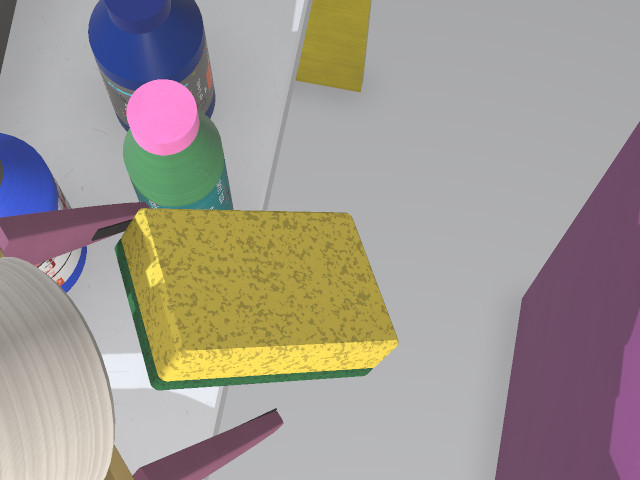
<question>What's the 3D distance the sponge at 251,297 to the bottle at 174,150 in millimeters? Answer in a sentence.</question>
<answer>The estimated distance from the bottle at 174,150 to the sponge at 251,297 is 105 mm.</answer>
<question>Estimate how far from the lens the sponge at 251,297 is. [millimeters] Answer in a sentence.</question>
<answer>The distance from the camera to the sponge at 251,297 is 450 mm.</answer>
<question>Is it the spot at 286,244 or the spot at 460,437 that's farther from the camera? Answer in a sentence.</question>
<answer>In this photo, of the spot at 286,244 and the spot at 460,437, the more distant one is the spot at 460,437.</answer>
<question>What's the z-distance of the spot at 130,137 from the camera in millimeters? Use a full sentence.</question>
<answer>The distance from the camera to the spot at 130,137 comes out to 548 mm.</answer>
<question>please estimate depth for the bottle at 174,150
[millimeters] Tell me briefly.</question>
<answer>The scene depth at the bottle at 174,150 is 528 mm.</answer>
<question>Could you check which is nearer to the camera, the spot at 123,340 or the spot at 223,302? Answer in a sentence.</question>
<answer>The nearer to the camera, of the spot at 123,340 and the spot at 223,302, is the spot at 223,302.</answer>
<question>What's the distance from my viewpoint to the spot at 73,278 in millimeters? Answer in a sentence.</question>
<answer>The z-distance from the camera to the spot at 73,278 is 643 mm.</answer>
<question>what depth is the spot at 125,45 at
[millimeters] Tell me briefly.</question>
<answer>The scene depth at the spot at 125,45 is 581 mm.</answer>
